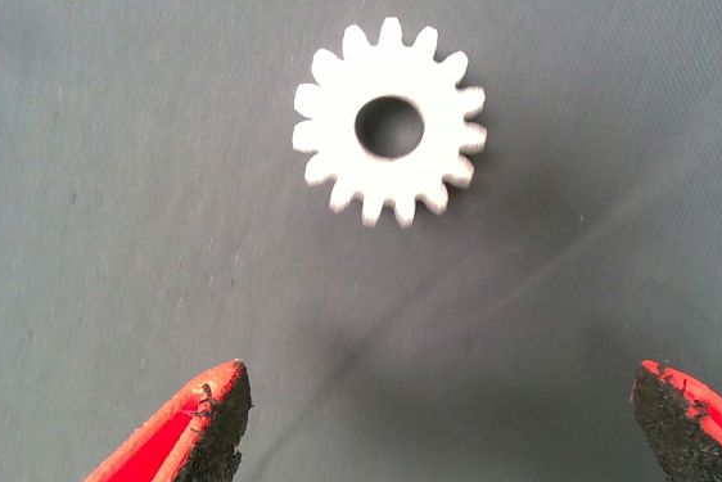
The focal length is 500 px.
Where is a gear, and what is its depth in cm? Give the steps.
Pixel: (388, 68)
Edge pixels: (386, 203), (393, 18)
Size in the image = sqrt((393 - 386)**2 + (203 - 18)**2) = 185 px
Physical size ~ 3.9 cm
Distance from the camera = focal length * physical size / size in the image = 500 * 3.9 / 185 = 10.5 cm
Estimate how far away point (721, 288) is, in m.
0.139
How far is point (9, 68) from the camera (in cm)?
12.7
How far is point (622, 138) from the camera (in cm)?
12.8
